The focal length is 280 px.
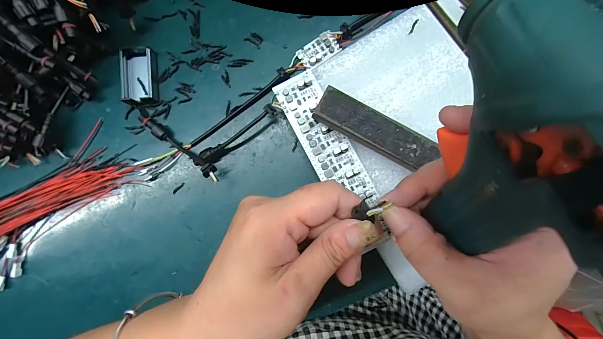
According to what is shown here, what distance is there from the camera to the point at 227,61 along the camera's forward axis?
277 mm

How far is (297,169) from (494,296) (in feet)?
0.600

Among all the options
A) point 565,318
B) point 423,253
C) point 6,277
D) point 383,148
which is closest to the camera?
point 423,253

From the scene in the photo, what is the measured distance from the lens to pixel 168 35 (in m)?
0.278

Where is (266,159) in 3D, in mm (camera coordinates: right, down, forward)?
(-35, -10, 275)

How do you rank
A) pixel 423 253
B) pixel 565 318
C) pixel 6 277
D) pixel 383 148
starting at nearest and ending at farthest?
pixel 423 253 < pixel 383 148 < pixel 6 277 < pixel 565 318

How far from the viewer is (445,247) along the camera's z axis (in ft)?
0.440

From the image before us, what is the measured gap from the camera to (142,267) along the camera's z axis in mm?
271

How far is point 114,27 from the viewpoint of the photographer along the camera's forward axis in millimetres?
266

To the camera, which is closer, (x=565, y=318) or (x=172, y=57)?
(x=172, y=57)

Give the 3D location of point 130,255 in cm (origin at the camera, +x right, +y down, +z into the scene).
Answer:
(-16.7, 8.4, 27.1)

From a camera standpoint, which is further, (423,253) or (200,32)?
(200,32)

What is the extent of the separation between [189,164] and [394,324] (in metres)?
0.275

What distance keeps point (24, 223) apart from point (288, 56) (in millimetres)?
305

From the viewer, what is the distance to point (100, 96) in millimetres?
277

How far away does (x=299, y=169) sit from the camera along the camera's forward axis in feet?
0.898

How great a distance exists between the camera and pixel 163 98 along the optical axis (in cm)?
27.8

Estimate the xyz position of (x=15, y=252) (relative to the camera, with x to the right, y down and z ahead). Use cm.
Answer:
(-27.7, 8.1, 26.8)

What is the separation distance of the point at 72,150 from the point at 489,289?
1.167 feet

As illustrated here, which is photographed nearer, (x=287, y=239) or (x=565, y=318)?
(x=287, y=239)

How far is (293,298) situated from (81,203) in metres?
0.255

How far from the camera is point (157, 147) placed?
271 millimetres

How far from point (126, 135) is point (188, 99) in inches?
2.81
